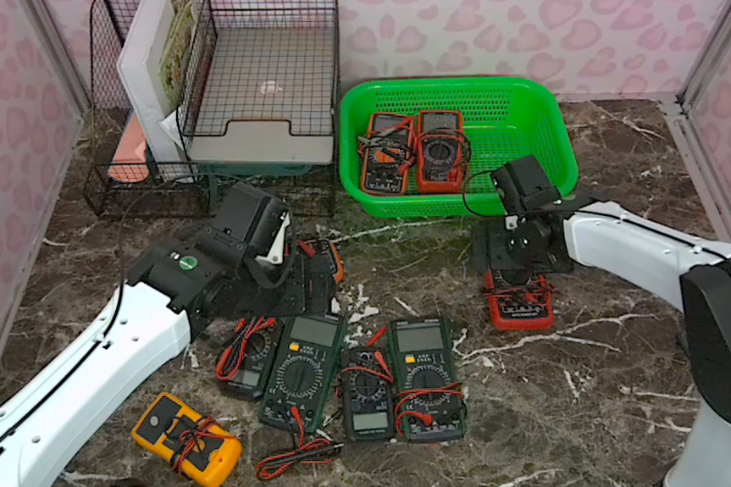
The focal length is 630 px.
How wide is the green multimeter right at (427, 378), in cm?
9.1
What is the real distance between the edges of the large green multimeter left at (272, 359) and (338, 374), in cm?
9.4
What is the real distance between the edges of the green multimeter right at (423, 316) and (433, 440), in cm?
16.7
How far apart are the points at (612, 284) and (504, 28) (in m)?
0.478
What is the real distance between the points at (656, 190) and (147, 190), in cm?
87.9
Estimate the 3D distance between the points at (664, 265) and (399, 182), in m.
0.544
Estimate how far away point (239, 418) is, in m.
0.858
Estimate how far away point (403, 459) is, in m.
0.822
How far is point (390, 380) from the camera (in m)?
0.852
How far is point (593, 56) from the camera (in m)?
1.199
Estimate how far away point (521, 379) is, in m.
0.886
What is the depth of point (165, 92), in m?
0.986
